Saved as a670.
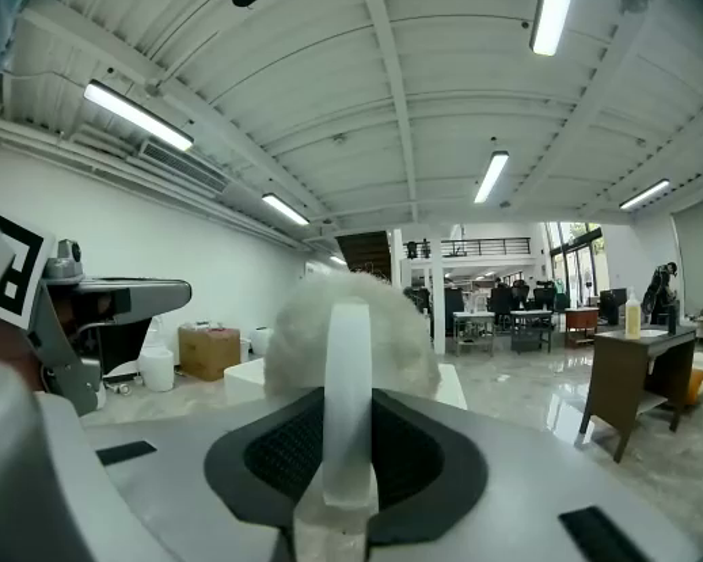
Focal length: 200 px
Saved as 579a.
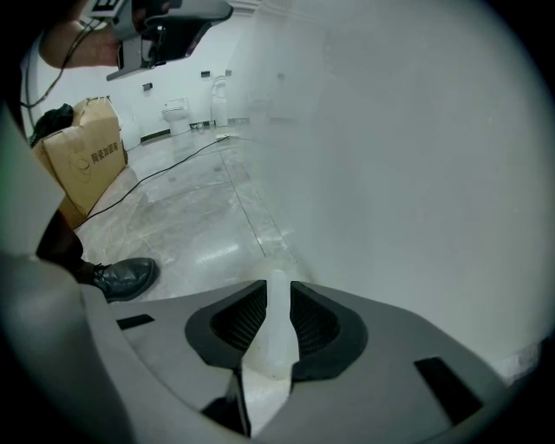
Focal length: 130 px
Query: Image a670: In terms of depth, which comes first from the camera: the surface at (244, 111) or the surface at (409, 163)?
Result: the surface at (244, 111)
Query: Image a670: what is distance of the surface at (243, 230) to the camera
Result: 12.8 feet
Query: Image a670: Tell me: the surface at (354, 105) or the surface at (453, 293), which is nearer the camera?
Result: the surface at (354, 105)
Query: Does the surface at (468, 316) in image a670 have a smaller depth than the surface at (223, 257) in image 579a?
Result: no
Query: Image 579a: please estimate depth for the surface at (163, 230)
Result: 1.0 feet
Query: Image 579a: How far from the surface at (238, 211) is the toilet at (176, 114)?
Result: 8.6 feet
